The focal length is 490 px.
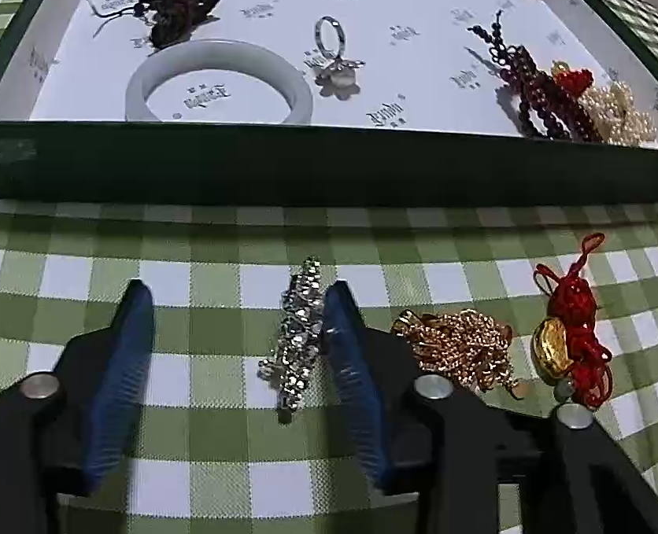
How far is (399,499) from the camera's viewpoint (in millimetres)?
115

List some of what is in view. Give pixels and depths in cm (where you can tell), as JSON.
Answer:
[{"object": "pale bangle", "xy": [217, 81]}, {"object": "silver ring", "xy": [331, 49]}, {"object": "green box lid", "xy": [351, 171], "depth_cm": 14.3}, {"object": "gold ingot", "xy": [571, 336], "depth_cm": 14.3}]

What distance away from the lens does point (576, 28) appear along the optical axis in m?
0.285

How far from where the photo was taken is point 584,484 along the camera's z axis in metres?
0.064

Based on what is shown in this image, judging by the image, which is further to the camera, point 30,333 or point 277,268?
point 277,268

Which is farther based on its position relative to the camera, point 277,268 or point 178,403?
point 277,268

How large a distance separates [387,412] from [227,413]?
51 mm

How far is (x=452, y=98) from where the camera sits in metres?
0.208

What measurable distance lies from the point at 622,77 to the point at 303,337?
27.0 cm

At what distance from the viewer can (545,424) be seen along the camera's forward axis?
0.081 meters

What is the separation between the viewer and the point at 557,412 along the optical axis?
0.261ft

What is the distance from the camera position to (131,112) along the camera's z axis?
6.05 inches

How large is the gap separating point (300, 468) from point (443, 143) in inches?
3.82

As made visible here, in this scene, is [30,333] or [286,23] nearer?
[30,333]

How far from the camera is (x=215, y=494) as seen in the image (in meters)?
0.106

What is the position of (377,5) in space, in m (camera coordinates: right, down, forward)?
(0.032, -0.144, 0.244)

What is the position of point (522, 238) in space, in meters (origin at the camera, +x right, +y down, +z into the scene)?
(0.072, -0.008, 0.171)

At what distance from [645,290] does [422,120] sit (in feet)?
0.398
